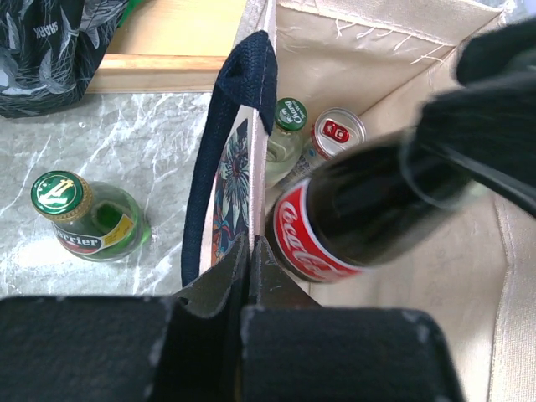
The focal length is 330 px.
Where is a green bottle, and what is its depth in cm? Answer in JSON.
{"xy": [99, 224], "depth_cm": 22.1}
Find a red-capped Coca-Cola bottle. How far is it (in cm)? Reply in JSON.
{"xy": [374, 200], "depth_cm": 12.0}
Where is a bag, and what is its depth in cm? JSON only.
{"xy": [373, 59], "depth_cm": 22.7}
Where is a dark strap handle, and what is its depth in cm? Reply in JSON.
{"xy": [246, 81], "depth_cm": 14.0}
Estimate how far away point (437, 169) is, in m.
0.103
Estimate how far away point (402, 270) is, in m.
0.272
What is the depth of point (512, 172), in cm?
7.1
